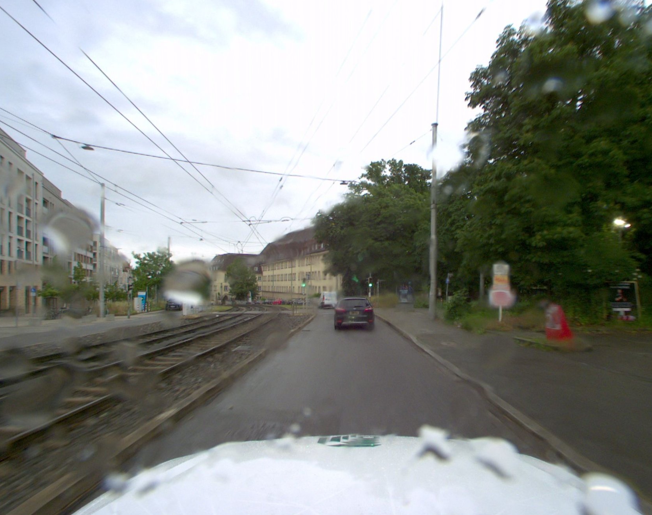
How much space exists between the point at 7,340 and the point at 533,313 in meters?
21.0

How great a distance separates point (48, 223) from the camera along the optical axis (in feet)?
206

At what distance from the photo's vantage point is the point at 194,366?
8.15 meters

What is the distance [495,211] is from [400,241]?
35125 mm

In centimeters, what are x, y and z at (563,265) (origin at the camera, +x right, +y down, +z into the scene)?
(874, 30, 1352)

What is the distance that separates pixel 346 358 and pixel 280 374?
2214mm

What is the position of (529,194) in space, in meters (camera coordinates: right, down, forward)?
(7.04, -2.11, 12.97)

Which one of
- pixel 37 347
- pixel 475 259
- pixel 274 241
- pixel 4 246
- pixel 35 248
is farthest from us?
pixel 35 248

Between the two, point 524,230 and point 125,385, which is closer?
point 125,385

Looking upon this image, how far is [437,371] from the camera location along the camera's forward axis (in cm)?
716

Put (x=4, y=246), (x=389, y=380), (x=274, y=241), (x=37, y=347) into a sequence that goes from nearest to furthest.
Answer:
(x=389, y=380) → (x=37, y=347) → (x=274, y=241) → (x=4, y=246)

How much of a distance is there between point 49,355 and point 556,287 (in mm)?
16689

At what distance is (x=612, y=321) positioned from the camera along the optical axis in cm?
1289

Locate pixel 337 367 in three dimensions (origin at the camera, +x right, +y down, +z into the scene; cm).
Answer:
(27, 225, 764)

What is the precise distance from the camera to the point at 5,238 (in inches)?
1812

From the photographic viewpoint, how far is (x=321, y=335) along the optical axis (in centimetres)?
1346

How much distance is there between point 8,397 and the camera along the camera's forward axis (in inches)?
224

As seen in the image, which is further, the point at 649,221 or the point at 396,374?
the point at 649,221

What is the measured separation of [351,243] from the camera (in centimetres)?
5144

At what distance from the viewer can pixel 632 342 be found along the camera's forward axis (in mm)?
9391

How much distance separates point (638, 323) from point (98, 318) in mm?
34060

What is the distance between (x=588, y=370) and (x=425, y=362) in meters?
3.06

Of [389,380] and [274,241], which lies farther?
[274,241]
